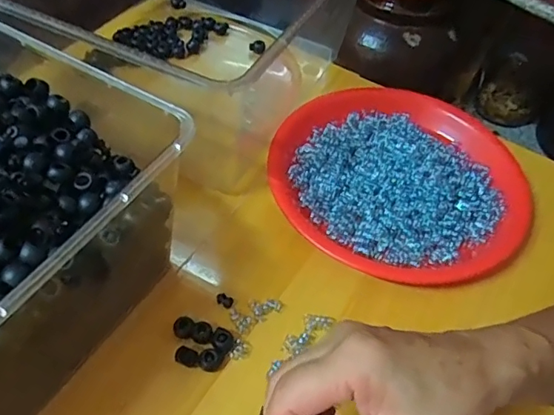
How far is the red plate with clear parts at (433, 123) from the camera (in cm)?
45.6
